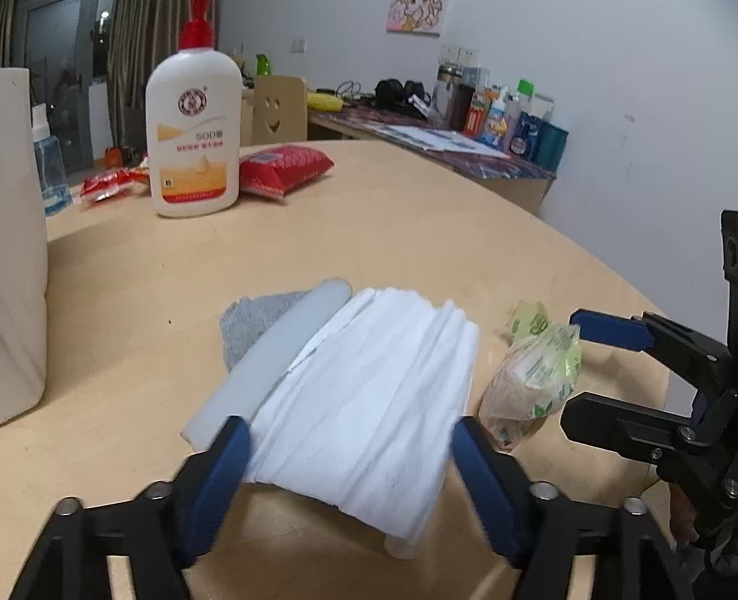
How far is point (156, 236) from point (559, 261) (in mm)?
396

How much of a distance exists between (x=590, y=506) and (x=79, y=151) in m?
3.90

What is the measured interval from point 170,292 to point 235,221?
103 mm

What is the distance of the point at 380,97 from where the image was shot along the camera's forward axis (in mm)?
1102

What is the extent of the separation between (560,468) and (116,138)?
3680 mm

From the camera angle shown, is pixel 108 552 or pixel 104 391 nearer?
pixel 108 552

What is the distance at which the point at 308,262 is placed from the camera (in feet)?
0.78

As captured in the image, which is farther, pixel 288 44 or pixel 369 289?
pixel 288 44

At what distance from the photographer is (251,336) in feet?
0.48

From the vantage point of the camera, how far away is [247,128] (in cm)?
139.6

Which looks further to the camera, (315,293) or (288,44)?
(288,44)

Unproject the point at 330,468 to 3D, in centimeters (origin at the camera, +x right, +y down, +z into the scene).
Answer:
(-1.1, 4.9, 9.1)

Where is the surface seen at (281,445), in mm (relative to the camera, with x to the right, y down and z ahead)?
(-28, 46, 101)

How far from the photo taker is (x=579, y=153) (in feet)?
2.74

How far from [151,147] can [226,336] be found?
0.19m

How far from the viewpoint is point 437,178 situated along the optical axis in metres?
0.48

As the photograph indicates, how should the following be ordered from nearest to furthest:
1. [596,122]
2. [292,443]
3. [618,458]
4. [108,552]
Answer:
[108,552]
[292,443]
[618,458]
[596,122]

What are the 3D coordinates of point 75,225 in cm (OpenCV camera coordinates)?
(-27.7, -8.0, 23.4)

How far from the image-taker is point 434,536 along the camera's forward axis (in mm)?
108

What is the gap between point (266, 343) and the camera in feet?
0.47

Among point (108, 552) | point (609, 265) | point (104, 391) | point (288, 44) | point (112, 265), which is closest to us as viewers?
point (108, 552)

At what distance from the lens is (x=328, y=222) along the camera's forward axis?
292 millimetres

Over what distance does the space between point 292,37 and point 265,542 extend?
92.17 inches
